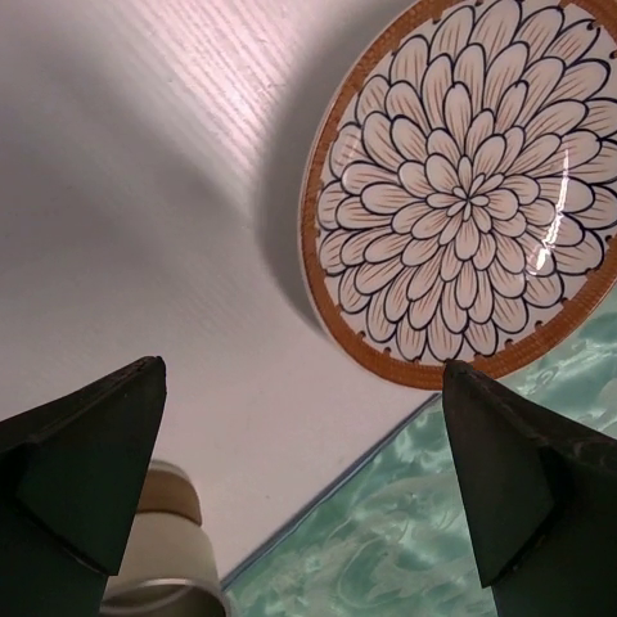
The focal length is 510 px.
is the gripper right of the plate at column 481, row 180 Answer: no
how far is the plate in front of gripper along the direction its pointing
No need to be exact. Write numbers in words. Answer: six inches
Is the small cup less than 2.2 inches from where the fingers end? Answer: no
